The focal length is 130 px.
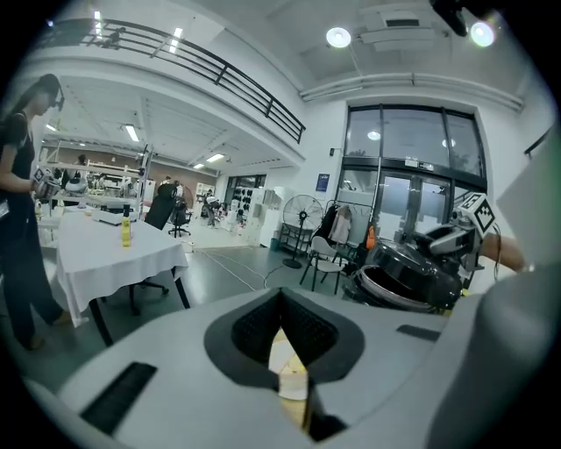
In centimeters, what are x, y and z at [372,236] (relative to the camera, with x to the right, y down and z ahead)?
(175.3, 21.5, 219.9)

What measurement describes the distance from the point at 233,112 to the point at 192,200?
416.5 centimetres

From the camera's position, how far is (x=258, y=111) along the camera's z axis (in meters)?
2.29

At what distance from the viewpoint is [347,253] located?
2.89 m

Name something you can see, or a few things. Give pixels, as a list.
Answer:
- person (22, 194)
- lid (415, 262)

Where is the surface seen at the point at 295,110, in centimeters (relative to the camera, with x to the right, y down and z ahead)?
(47.9, -328.0, 309.8)

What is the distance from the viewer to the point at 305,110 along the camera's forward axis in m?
3.36

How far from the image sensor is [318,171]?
3.14 m

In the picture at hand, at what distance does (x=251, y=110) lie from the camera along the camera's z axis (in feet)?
6.46

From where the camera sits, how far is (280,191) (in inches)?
139.52

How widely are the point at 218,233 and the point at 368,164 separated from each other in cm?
477.7

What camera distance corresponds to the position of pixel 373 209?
2507mm

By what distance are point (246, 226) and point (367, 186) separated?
3.55m

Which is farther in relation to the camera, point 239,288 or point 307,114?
point 307,114

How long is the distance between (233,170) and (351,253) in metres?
5.28

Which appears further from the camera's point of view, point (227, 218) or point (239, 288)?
point (227, 218)

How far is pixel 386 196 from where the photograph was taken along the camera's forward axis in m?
2.38

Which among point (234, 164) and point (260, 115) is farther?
point (234, 164)
